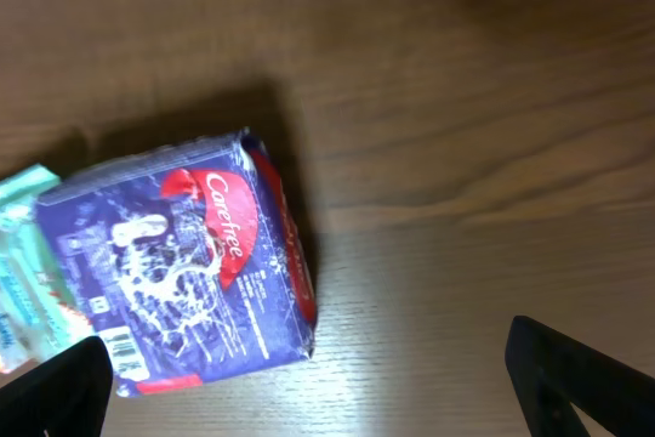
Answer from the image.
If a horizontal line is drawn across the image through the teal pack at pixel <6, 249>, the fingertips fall below it.
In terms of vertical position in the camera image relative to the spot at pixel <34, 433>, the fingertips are further up.
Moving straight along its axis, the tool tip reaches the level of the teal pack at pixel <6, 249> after 4 in.
